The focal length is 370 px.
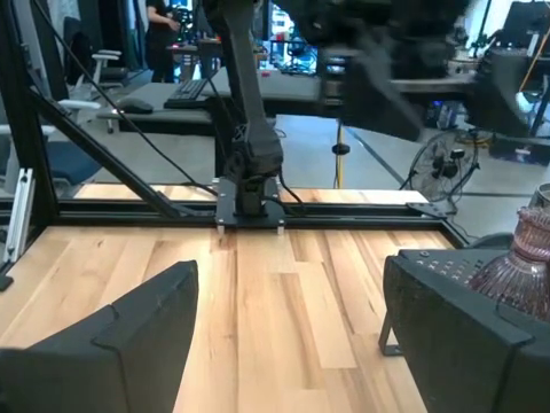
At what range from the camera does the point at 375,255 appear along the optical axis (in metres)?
0.63

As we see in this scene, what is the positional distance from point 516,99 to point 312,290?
343mm

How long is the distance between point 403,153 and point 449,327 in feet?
13.67

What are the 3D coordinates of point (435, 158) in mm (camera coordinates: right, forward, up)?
(1145, 2697, 339)

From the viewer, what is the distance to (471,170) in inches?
109.09

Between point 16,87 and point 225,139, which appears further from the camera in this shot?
point 225,139

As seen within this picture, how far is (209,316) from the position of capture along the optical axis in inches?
18.84

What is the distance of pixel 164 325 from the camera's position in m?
0.07

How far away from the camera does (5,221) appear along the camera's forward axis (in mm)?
626

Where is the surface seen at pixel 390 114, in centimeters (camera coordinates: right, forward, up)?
(8.8, 28.9, 7.1)

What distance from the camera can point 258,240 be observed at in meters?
0.65

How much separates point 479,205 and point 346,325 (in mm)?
2866

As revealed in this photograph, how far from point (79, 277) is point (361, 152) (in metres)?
3.61

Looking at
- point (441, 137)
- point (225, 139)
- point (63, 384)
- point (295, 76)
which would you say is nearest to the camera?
point (63, 384)

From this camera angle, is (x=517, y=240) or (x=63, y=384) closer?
(x=63, y=384)

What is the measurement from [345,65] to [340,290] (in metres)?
0.34

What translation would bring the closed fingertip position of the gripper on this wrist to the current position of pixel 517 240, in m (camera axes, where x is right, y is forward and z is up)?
(0.183, 0.186, -0.007)

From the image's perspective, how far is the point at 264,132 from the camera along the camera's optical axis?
62.0 cm

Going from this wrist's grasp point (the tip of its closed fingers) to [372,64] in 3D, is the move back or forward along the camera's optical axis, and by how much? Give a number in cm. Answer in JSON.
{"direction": "forward", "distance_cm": 19.0}

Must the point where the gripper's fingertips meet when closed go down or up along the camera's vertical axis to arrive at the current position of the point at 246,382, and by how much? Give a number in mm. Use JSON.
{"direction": "down", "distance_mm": 169}

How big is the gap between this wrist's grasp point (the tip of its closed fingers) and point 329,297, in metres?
0.44

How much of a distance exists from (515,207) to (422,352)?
3.38 meters

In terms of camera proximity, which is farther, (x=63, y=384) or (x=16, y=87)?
(x=16, y=87)

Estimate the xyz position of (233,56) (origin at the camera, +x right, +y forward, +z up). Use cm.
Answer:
(-6.7, 58.8, 23.7)

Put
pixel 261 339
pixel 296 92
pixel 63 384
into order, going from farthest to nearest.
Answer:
pixel 296 92
pixel 261 339
pixel 63 384

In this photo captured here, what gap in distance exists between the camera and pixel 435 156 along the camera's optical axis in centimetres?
268.9

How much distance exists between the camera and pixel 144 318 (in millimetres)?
67
